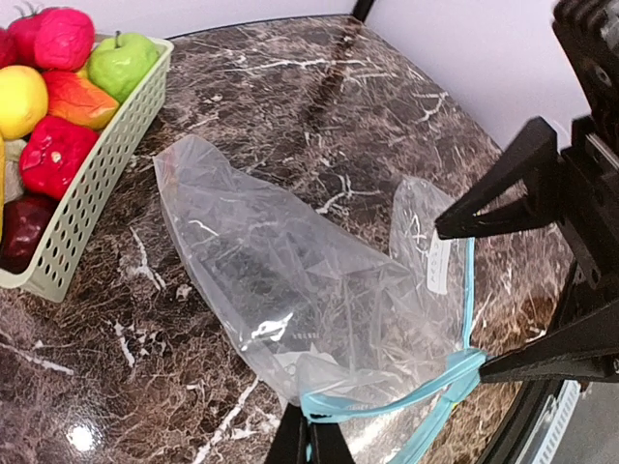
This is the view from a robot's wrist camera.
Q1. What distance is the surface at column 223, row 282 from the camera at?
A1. ~282 millimeters

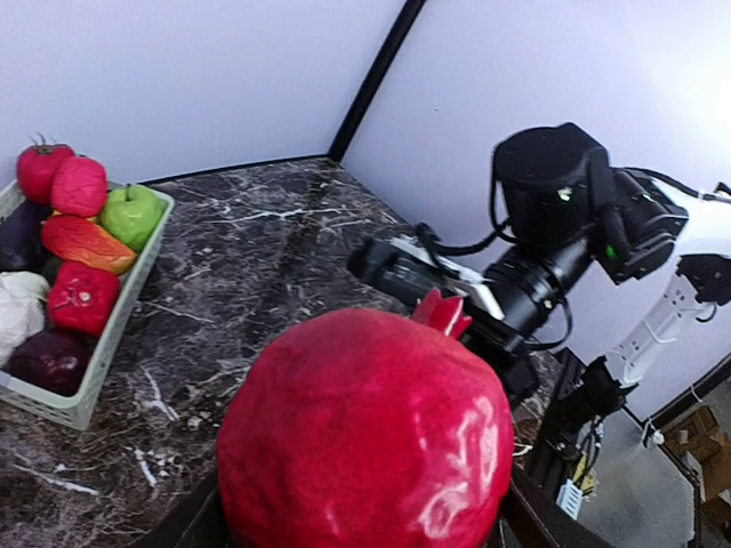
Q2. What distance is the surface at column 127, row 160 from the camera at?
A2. ~528 millimeters

